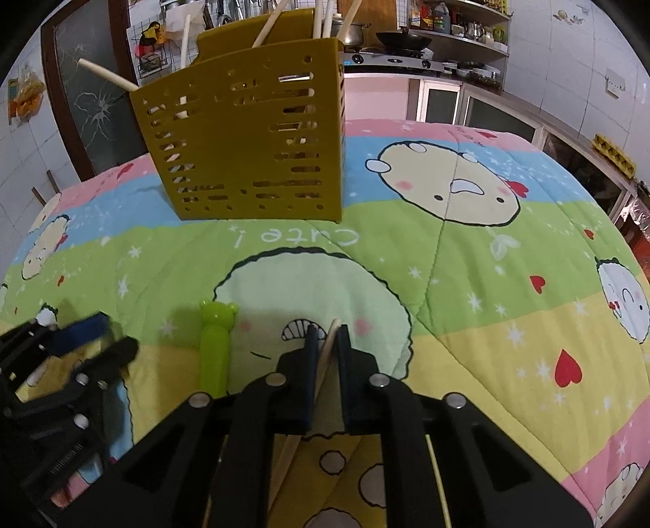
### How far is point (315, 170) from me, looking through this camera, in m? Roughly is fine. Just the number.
0.16

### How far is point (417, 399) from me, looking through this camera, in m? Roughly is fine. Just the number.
0.07

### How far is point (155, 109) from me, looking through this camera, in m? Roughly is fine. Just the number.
0.12

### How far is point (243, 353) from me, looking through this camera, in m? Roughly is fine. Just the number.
0.12

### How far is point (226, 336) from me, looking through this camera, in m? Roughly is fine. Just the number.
0.12

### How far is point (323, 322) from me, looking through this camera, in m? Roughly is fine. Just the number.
0.13

